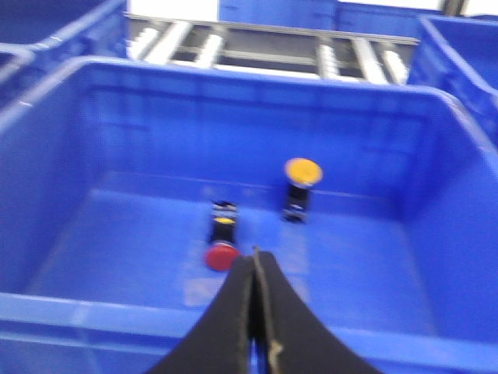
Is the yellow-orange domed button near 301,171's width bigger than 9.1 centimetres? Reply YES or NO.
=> NO
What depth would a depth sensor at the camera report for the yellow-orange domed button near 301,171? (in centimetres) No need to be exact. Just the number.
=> 42
